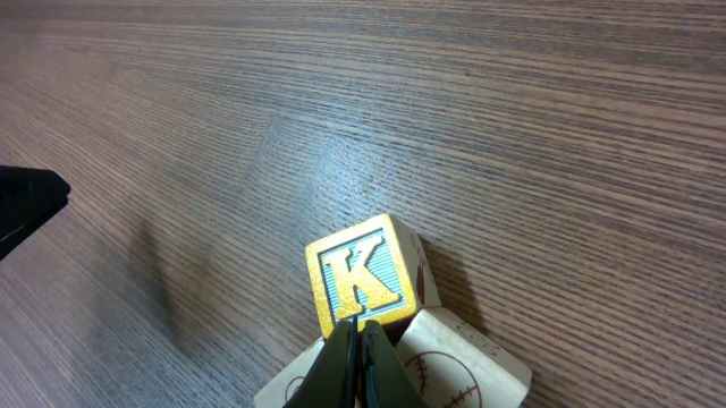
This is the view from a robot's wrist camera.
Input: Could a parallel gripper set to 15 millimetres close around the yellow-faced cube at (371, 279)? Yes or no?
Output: no
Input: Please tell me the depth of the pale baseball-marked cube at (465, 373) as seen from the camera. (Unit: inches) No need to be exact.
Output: 3 inches
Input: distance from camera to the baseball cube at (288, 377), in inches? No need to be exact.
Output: 4 inches
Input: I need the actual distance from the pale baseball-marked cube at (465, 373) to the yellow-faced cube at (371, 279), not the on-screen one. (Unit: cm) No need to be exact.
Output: 3 centimetres
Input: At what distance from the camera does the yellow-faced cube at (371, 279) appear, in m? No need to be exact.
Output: 0.10 metres
